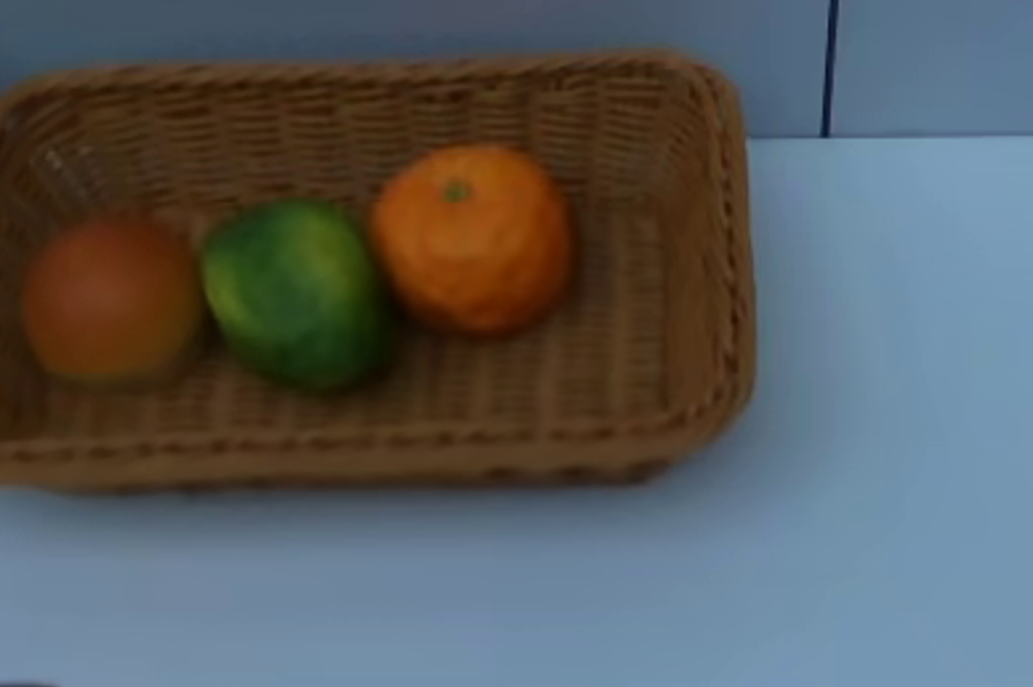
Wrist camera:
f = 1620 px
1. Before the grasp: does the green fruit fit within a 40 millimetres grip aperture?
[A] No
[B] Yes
A
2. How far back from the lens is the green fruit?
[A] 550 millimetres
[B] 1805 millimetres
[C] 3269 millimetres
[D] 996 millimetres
A
